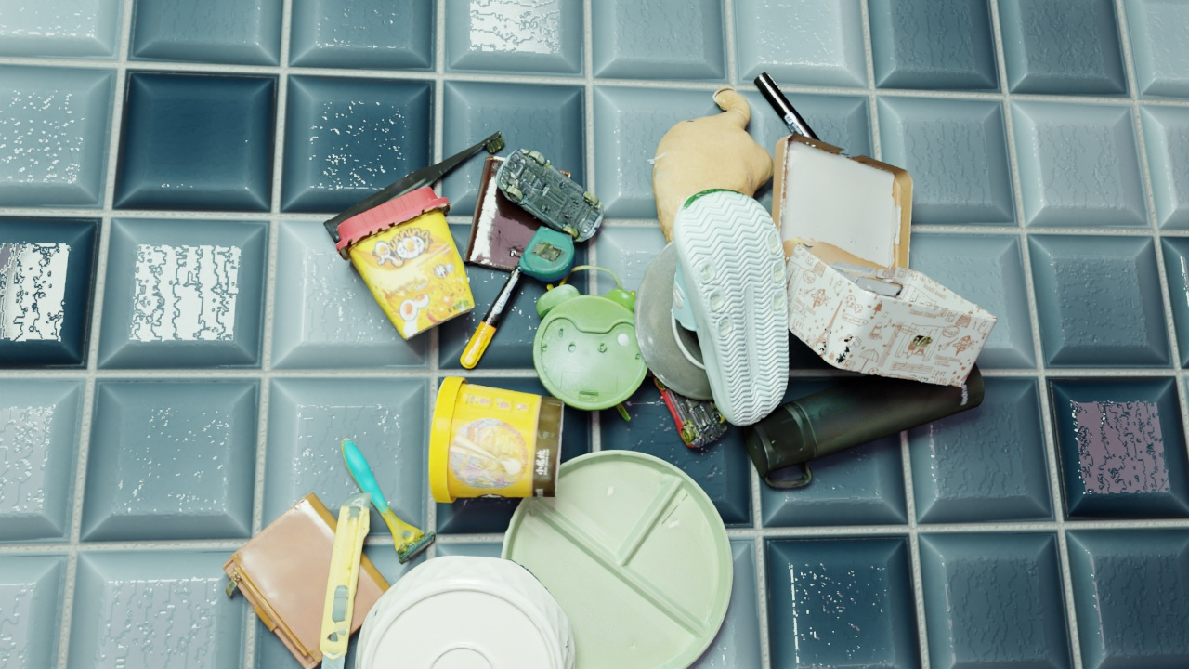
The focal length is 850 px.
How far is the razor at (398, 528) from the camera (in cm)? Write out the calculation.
Edges: (347, 439), (414, 558)
Actual size across the line of sight ≈ 13.3 cm
Apparent size = sqrt((414 - 347)^2 + (558 - 439)^2) = 137 px
Distance from the camera = focal length * actual size / apparent size = 850 * 13.3 / 137 = 82.5 cm
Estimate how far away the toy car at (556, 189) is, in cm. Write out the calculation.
Edges: (503, 161), (595, 233)
Actual size across the line of sight ≈ 12.2 cm
Apparent size = sqrt((595 - 503)^2 + (233 - 161)^2) = 117 px
Distance from the camera = focal length * actual size / apparent size = 850 * 12.2 / 117 = 88.6 cm
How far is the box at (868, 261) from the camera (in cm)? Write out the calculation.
Edges: (780, 139), (963, 388)
Actual size across the line of sight ≈ 31.1 cm
Apparent size = sqrt((963 - 780)^2 + (388 - 139)^2) = 309 px
Distance from the camera = focal length * actual size / apparent size = 850 * 31.1 / 309 = 85.6 cm
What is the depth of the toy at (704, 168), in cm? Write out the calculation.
Edges: (658, 219), (771, 156)
Actual size across the line of sight ≈ 14.0 cm
Apparent size = sqrt((771 - 658)^2 + (219 - 156)^2) = 129 px
Distance from the camera = focal length * actual size / apparent size = 850 * 14.0 / 129 = 92.2 cm
